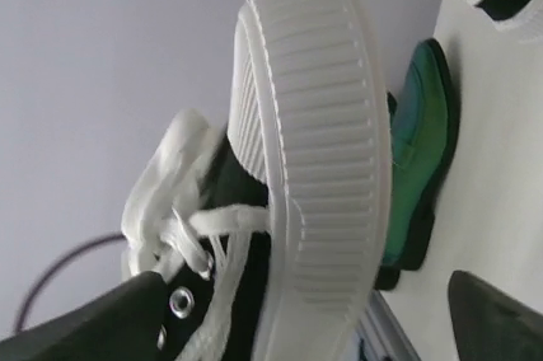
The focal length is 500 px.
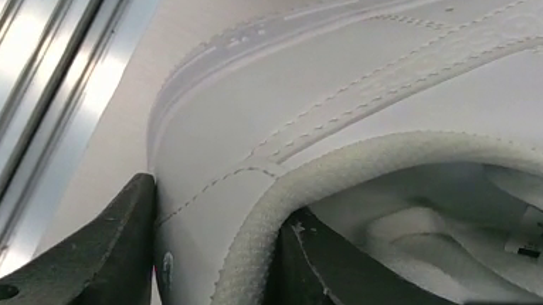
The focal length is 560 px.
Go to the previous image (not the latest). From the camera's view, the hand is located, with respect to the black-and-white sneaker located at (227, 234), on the right.
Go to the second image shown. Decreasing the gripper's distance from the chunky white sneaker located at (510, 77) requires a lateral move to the right.
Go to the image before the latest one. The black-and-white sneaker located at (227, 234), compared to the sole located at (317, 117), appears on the left side in the image.
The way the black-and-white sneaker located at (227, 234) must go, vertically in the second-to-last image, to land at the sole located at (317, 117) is up.
